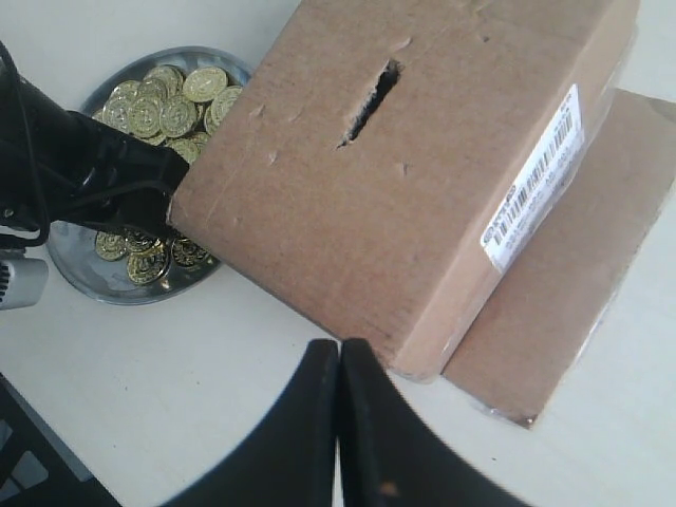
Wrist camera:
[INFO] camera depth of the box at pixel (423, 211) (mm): 204
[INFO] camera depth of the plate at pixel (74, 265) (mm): 382
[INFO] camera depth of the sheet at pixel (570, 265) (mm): 280
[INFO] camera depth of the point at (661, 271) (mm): 271
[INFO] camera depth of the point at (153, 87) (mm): 411
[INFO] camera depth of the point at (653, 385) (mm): 257
